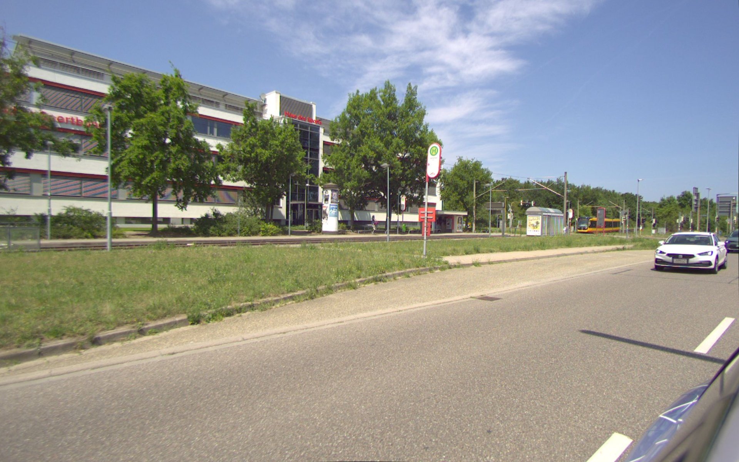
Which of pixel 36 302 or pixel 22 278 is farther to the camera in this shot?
pixel 22 278

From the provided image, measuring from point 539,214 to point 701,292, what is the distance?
29.4 m

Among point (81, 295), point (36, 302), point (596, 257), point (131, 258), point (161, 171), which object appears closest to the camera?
point (36, 302)

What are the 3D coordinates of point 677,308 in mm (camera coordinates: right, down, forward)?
(5954, 1497, 7279)

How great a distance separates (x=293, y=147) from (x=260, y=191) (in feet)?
13.8

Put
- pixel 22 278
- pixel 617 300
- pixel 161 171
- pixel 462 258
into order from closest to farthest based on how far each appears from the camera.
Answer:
pixel 22 278 < pixel 617 300 < pixel 462 258 < pixel 161 171

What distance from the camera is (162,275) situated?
8.07 meters

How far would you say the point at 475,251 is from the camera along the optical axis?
17.3 meters

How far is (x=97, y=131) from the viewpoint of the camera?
2137cm

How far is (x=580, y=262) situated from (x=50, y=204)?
34854 mm

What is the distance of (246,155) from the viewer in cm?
2868

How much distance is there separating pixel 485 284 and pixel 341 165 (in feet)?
91.7

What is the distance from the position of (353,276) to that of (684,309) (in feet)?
21.9

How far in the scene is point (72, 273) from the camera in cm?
767

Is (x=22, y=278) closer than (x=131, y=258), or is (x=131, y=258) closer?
(x=22, y=278)

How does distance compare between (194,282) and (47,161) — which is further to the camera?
(47,161)

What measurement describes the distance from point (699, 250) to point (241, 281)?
1520 centimetres

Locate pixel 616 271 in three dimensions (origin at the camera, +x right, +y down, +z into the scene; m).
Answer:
(8.85, 1.51, 13.42)

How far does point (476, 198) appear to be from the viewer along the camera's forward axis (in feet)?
175

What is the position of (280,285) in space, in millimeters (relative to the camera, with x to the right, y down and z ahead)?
(-1684, 1138, 7625)

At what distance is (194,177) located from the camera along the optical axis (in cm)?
2572

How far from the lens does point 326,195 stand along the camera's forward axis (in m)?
32.8

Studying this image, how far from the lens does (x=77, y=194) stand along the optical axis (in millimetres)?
29764
